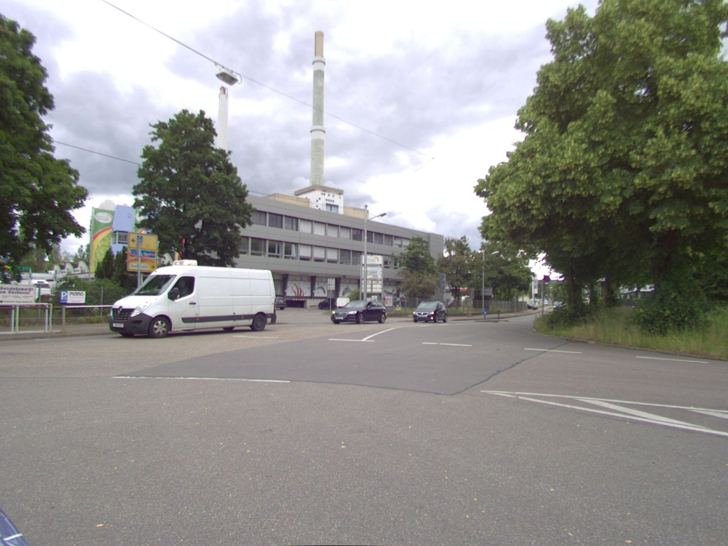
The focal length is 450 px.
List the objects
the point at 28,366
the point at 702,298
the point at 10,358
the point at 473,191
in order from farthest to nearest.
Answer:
the point at 473,191, the point at 702,298, the point at 10,358, the point at 28,366

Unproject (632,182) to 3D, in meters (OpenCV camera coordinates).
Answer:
(8.94, -2.94, 15.77)

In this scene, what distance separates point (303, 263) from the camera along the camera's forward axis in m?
56.5

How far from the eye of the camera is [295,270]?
5535cm

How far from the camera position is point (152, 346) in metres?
11.5

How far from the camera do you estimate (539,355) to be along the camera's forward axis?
1199 centimetres

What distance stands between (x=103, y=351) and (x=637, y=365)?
12.2m

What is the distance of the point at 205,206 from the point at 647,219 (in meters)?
19.7

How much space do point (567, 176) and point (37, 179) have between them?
19226mm

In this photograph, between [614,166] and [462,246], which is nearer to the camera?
[614,166]

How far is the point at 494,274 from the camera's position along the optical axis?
7450 cm

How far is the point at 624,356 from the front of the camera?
12.6 metres

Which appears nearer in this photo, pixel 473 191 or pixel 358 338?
pixel 358 338

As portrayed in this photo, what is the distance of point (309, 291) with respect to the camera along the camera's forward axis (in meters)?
61.1

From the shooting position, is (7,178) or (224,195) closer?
(7,178)

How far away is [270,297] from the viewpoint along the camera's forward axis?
17957 mm

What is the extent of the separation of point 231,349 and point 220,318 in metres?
4.64

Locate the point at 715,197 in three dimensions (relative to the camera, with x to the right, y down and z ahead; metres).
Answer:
(10.55, -2.20, 14.36)

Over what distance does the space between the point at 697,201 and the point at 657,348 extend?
459 cm

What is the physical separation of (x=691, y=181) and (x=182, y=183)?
23.0 metres

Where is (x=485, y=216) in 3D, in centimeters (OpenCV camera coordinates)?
(705, -324, 2713)

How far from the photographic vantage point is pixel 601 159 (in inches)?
630

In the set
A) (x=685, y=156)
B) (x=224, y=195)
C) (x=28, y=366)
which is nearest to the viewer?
(x=28, y=366)
